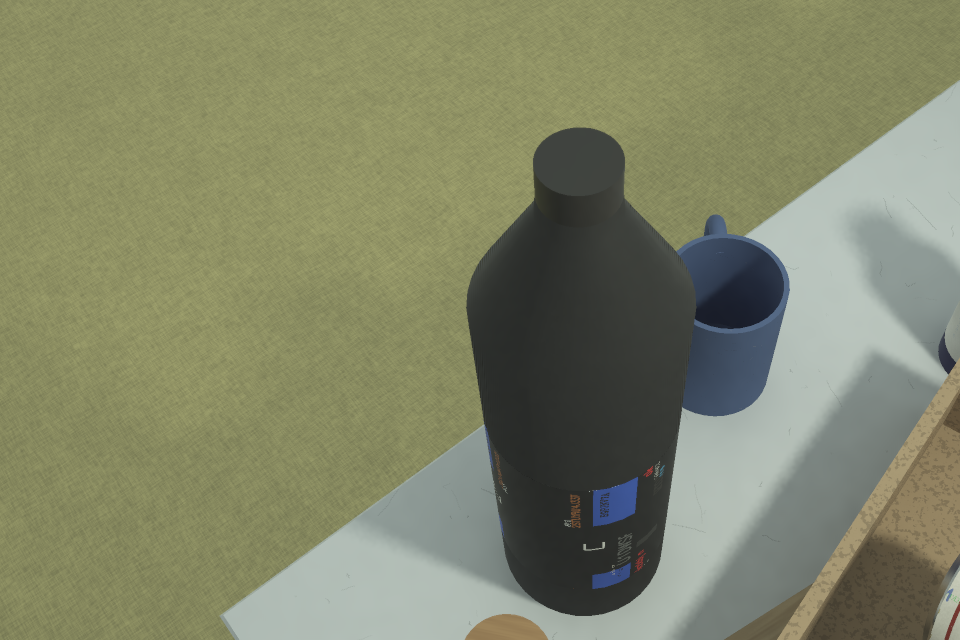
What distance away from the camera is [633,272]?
0.38 m

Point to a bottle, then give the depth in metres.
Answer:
(581,379), 0.397 metres

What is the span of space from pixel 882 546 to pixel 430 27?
4.373ft

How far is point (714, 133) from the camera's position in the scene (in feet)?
5.19

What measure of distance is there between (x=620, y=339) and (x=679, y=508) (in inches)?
10.22

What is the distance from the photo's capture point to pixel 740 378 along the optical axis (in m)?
0.62

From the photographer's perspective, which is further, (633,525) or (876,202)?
(876,202)

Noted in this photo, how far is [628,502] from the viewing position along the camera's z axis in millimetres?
483

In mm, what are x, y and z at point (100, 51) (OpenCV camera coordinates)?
(-613, -434, 1788)

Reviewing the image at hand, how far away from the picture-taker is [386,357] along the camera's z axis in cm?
141.3

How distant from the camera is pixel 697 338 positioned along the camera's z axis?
1.946ft

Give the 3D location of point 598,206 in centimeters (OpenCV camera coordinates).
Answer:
(3.8, -3.7, 35.8)

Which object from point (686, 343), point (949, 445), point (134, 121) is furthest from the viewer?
point (134, 121)

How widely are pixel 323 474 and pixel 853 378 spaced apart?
0.80 meters

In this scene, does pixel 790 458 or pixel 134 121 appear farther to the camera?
pixel 134 121

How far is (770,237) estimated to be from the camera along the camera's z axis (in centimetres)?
72.4

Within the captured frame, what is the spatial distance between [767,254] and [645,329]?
238 millimetres

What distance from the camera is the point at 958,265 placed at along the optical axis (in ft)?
2.29
